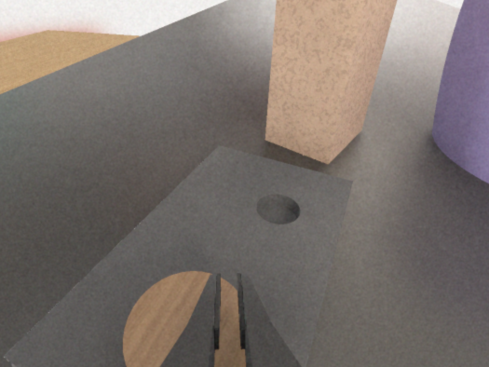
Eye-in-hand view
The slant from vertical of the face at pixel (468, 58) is 6 degrees.
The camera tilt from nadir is 52 degrees.
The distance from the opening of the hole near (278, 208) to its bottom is 0.4 inches.
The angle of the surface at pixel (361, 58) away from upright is 0 degrees.
